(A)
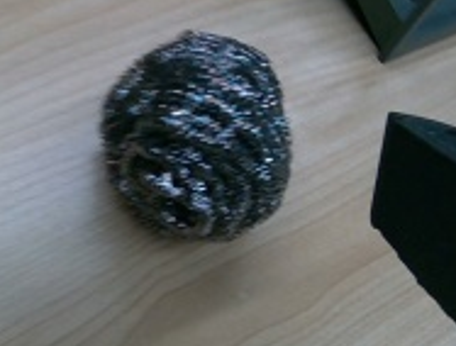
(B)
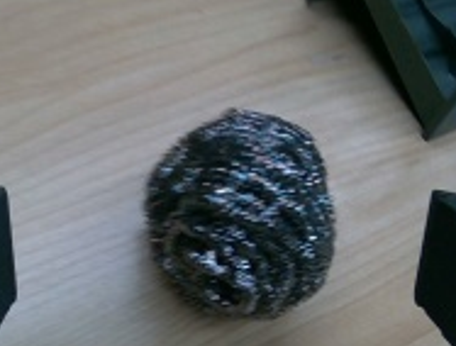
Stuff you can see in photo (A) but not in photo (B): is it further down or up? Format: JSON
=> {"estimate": "down"}
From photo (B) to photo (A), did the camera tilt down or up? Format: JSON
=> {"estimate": "down"}
